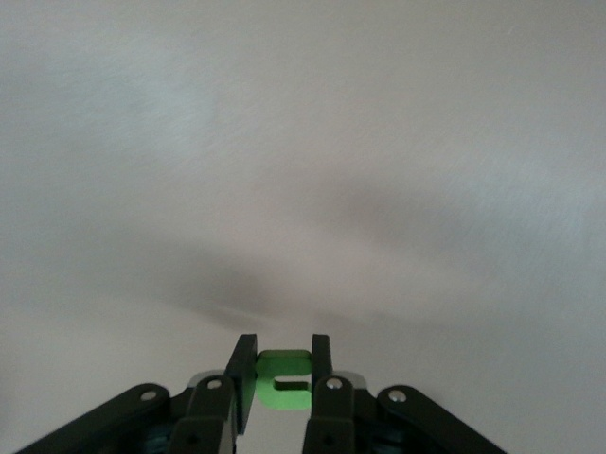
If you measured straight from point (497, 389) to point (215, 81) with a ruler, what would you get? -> Around 24.0 centimetres.
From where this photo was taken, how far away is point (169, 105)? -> Around 19.5 centimetres.
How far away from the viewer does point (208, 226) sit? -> Around 20.7 centimetres.
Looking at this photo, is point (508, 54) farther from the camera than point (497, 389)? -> No.
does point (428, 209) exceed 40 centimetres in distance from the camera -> No.
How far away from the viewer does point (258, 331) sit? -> Around 21.8 centimetres.
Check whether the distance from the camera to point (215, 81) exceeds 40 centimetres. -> No.
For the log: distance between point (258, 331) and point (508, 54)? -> Around 20.2 centimetres.
